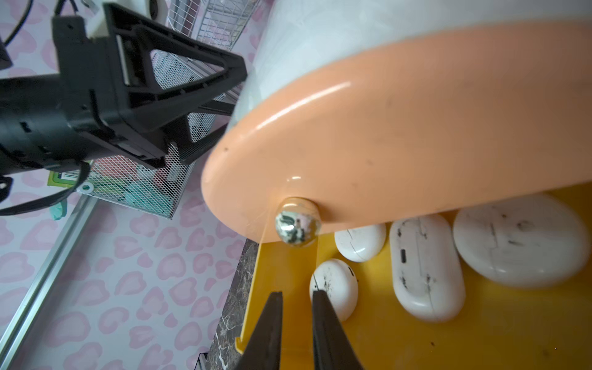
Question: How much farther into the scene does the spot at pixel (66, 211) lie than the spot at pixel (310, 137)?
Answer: My estimate is 37.6 centimeters.

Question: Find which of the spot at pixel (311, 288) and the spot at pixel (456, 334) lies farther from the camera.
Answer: The spot at pixel (311, 288) is farther.

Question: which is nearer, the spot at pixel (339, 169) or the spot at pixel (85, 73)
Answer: The spot at pixel (339, 169) is closer to the camera.

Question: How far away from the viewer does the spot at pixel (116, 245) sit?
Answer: 52.4 centimeters or so.

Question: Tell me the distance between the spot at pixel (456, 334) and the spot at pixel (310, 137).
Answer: Roughly 14.3 centimeters.

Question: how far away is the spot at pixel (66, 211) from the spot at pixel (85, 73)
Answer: Around 48.9 centimeters.

